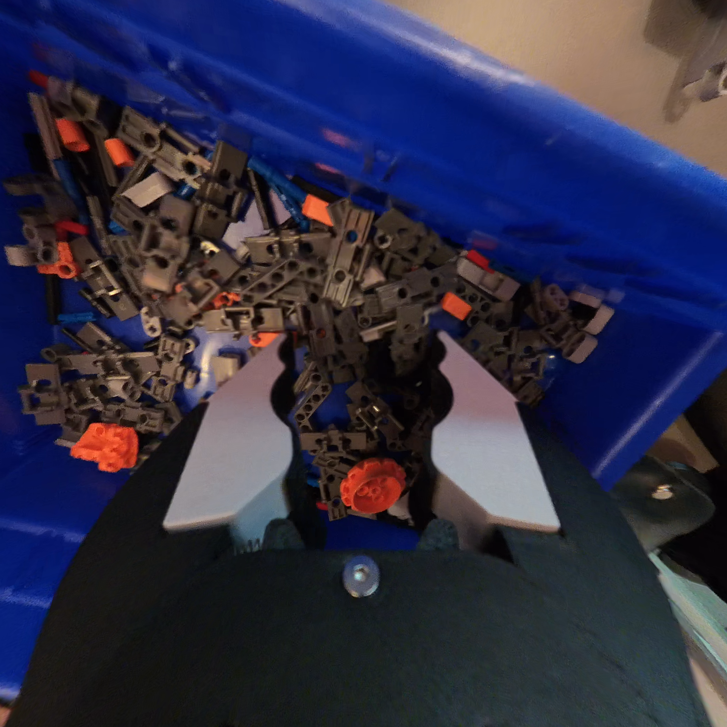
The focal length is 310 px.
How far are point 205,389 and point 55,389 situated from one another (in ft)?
0.229

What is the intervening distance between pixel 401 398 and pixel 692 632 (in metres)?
1.754

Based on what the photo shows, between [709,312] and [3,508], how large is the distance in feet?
0.989

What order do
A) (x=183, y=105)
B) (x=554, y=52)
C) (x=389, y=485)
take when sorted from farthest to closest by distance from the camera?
(x=389, y=485) → (x=554, y=52) → (x=183, y=105)

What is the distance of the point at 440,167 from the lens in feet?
0.219

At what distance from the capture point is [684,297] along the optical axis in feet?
0.301

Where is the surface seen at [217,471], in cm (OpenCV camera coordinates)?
(-3.4, 2.5, 7.0)

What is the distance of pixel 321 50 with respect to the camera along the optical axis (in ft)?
0.145

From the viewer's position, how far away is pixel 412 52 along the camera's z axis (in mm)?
39

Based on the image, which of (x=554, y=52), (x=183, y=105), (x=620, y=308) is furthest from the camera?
(x=620, y=308)

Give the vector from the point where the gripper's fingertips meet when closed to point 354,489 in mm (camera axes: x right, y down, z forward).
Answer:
(-5, 85, 18)

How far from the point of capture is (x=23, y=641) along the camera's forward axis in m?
0.117

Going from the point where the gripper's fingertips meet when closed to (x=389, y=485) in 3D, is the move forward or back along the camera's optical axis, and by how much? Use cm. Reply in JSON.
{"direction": "forward", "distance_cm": 2.7}

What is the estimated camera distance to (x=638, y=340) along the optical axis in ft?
0.446

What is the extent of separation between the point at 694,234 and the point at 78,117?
0.611ft

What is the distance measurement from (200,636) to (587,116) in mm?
90

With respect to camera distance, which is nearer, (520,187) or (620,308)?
(520,187)

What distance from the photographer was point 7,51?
0.334 feet

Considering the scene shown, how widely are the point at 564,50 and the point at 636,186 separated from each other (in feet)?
0.388

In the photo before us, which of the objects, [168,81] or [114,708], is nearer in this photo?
[114,708]

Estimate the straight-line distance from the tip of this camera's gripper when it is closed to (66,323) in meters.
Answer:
0.151

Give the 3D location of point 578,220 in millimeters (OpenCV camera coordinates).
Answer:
(47, -32, 67)

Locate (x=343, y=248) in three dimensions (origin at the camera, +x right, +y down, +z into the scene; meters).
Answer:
(-0.008, -0.048, 0.127)

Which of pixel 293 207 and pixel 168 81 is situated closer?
pixel 168 81

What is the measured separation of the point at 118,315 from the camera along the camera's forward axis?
150 millimetres

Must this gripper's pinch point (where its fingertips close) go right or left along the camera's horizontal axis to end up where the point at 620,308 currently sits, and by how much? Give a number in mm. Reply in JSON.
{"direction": "right", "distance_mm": 120}

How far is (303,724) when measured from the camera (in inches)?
1.43
